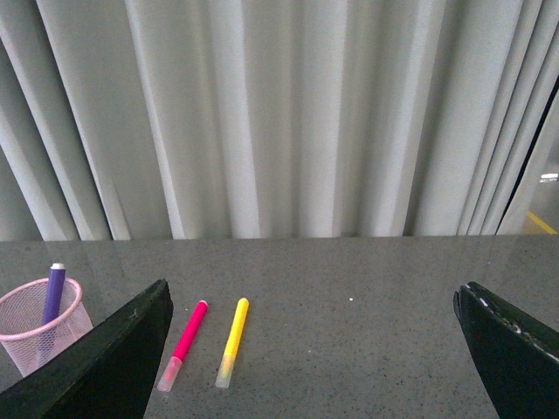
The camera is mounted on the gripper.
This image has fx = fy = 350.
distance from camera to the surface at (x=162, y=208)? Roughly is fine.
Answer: Roughly 704 millimetres.
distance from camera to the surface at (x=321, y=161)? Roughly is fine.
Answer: Roughly 600 millimetres.
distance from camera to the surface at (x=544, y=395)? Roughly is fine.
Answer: Roughly 69 millimetres.
